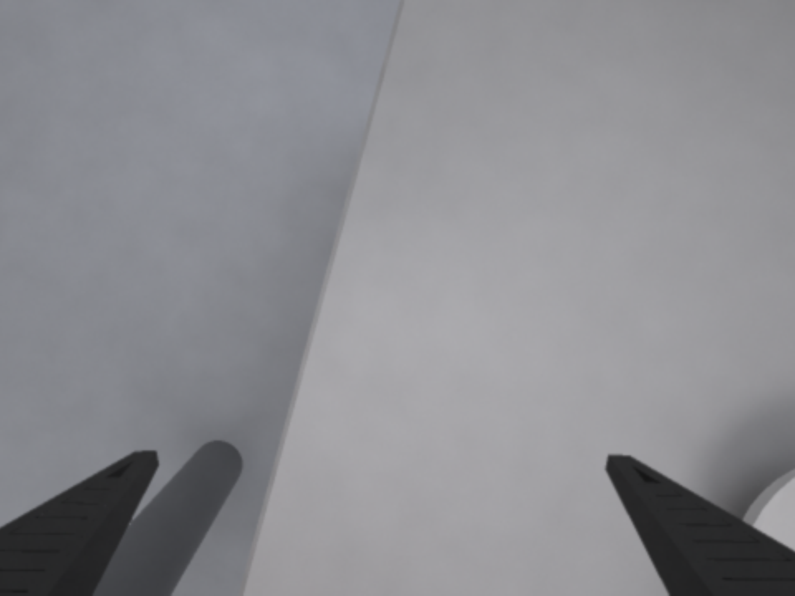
To center the spot at [590, 95] on the tool axis, the gripper moves 8.3 cm to the right and 7.8 cm up.
In the tool frame, the up-or-down offset from the tool line to the spot at [762, 242] is 2.2 cm up.
The three-part move needed to put the fingertips on the spot at [428, 7] is 1.8 cm to the right, 11.0 cm up and 13.2 cm forward.
Laterally, the spot at [762, 242] lies away from the gripper tips by 15.6 cm to the right.
